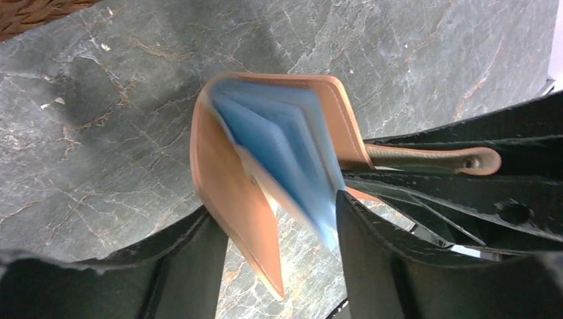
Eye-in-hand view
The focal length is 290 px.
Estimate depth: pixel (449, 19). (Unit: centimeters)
Pixel (449, 19) sits about 28.4 centimeters away.
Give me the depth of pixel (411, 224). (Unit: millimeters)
Somewhere near 352 millimeters.
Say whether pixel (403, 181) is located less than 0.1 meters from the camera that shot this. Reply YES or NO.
NO
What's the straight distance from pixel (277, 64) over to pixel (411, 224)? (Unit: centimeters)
Roughly 27.2 centimeters.
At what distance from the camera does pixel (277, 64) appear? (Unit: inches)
7.3 inches.
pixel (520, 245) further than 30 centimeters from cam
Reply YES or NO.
NO
